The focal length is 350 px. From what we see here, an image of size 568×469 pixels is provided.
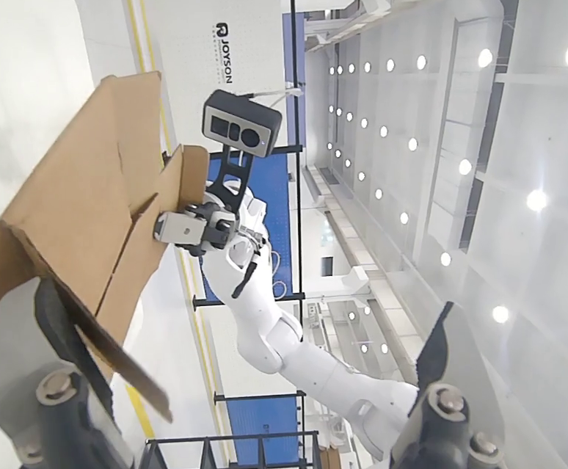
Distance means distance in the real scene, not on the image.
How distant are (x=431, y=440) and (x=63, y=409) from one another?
0.080 metres

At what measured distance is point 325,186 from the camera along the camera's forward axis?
746.5 cm

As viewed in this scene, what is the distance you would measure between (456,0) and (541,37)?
4.792 feet

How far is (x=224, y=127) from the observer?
0.325 metres

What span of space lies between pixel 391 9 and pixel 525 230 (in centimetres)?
375.3

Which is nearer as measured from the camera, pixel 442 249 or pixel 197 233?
pixel 197 233

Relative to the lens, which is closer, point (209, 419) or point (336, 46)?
point (209, 419)

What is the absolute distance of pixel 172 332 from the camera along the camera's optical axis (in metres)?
2.785

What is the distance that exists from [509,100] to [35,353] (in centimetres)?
494.0

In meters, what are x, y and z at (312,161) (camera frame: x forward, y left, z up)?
(7.510, -0.567, 1.476)

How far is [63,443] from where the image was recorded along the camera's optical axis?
0.063 m

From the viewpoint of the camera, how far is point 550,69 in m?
3.545

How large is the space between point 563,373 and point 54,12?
4.684 meters

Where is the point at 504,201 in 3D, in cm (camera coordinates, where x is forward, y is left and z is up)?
(421.9, -253.8, 37.6)

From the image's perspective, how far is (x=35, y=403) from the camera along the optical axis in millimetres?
71

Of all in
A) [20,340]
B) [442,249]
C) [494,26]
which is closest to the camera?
[20,340]

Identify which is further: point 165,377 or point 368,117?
point 368,117

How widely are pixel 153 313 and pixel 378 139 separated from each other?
5.629 meters

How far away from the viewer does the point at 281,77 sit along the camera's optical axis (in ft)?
9.345

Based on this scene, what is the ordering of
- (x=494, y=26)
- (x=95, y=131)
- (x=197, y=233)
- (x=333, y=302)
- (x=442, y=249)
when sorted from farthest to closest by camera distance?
(x=333, y=302)
(x=442, y=249)
(x=494, y=26)
(x=197, y=233)
(x=95, y=131)

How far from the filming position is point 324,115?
7.284 meters

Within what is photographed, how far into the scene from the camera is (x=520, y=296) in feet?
13.107

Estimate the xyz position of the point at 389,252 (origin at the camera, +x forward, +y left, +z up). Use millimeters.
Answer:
(6707, -1963, -337)
